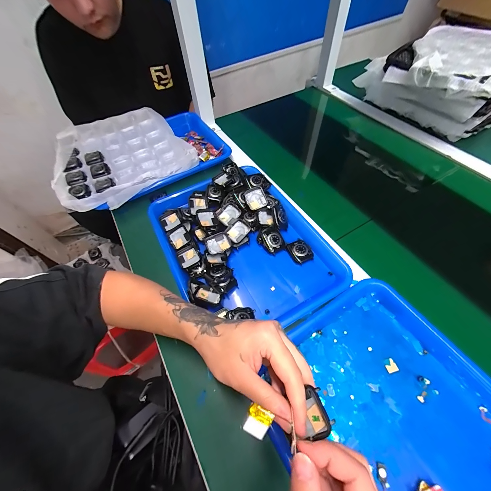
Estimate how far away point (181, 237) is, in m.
0.402
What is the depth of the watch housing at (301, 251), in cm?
38.8
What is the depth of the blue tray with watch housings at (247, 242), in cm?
39.5
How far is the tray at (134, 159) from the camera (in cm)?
53.3
